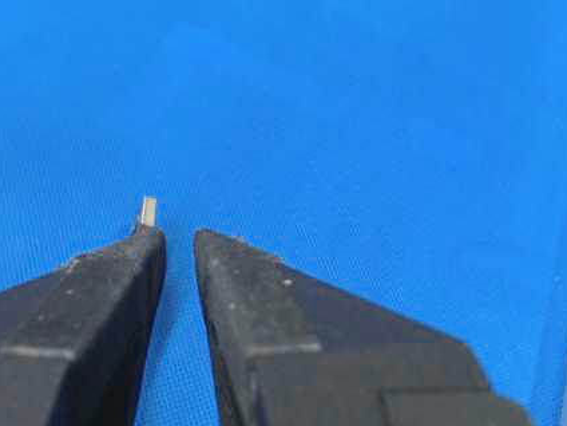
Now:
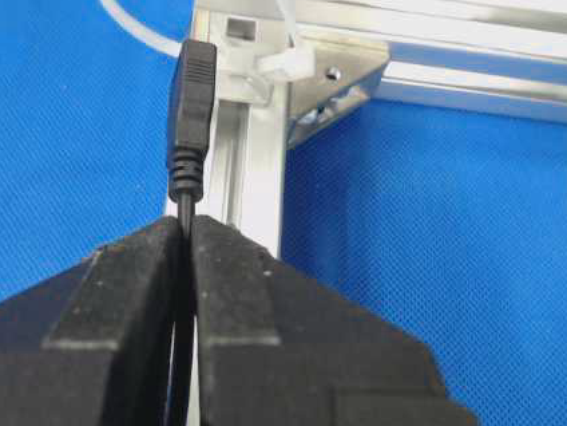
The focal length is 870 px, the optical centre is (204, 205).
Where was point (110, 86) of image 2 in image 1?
[548, 179]
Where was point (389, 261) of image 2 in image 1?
out of view
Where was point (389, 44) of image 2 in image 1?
out of view
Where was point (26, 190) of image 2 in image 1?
[479, 232]
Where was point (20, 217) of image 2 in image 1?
[473, 251]
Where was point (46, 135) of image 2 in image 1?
[496, 198]
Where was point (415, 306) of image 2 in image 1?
out of view
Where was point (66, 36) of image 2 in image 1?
[515, 131]
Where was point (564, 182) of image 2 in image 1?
out of view
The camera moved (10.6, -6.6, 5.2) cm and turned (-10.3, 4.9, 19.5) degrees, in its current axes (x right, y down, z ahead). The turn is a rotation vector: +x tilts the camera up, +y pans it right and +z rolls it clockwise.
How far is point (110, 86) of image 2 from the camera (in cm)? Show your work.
Same point in image 1: (548, 179)
Lens distortion: small
Corrected for the turn = (548, 179) rotated by (10.3, -4.9, -19.5) degrees = (421, -77)
Shift in x = 421 - 110 = 311 px
Pixels from centre = 421 - 204 = 217 px
Depth = (focal length * move right - pixels from centre * move ahead) / shift = (870 * 10.6 - 217 * 5.2) / 311 = (9222 - 1128.4) / 311 = 8093.6 / 311 = 26.0 cm
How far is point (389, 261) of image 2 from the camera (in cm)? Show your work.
Same point in image 1: out of view, so can't triangulate
Depth: about 23.9 cm
